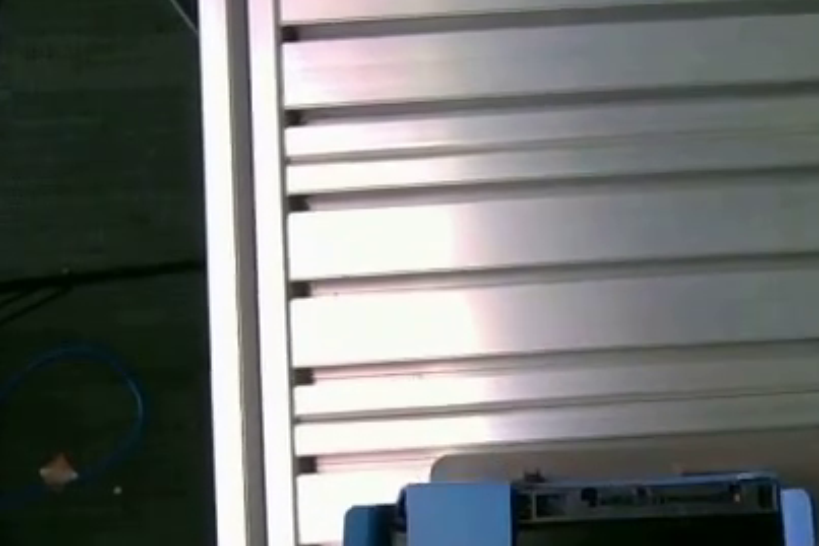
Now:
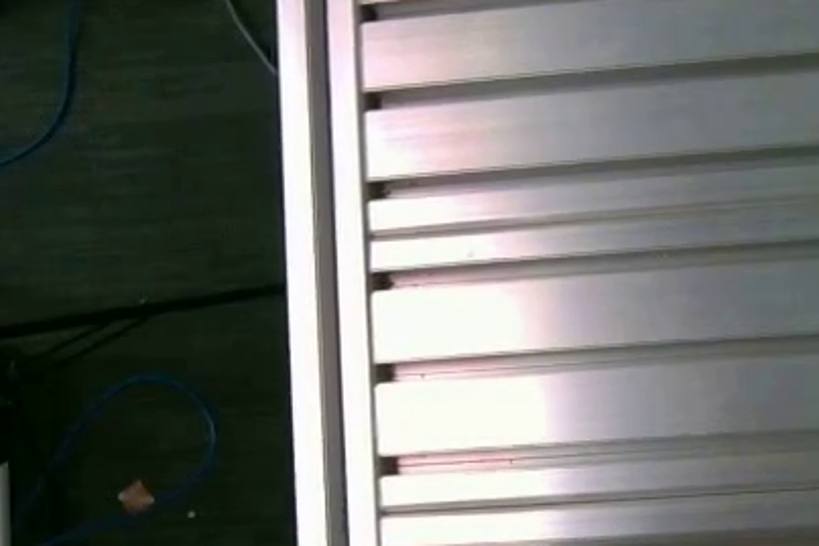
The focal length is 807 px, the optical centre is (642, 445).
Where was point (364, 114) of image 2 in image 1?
[282, 46]
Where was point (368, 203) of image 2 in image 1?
[285, 130]
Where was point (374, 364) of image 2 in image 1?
[290, 280]
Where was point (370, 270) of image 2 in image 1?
[287, 193]
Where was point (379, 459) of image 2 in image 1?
[293, 370]
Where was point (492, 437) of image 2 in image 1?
[404, 349]
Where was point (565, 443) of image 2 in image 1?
[476, 355]
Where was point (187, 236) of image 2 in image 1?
[115, 208]
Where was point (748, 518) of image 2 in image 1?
[641, 424]
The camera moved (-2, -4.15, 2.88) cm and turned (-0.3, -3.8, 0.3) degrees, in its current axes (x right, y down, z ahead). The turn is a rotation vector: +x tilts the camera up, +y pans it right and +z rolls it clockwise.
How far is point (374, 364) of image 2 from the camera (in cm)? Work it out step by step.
Match in image 1: (290, 280)
Lens distortion: small
Without the rotation = (290, 280) rotated by (0.3, 3.8, -0.3) degrees = (351, 282)
Parallax in y = 282 − 364 = -82 px
Pixels from centre = 282 − 445 = -163 px
Depth = (focal length × move down − pixels from centre × move ahead) / parallax = (807 × (-4.15) − (-163) × 2.88) / (-82) = (-3349.05 − (-469.44)) / (-82) = -2879.61 / (-82) = 35.1 cm
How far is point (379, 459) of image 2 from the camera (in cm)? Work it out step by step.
Match in image 1: (293, 370)
Lens distortion: small
Without the rotation = (293, 370) rotated by (0.3, 3.8, -0.3) degrees = (354, 369)
Parallax in y = 369 − 459 = -90 px
Pixels from centre = 369 − 445 = -76 px
Depth = (focal length × move down − pixels from centre × move ahead) / parallax = (807 × (-4.15) − (-76) × 2.88) / (-90) = (-3349.05 − (-218.88)) / (-90) = -3130.17 / (-90) = 34.8 cm
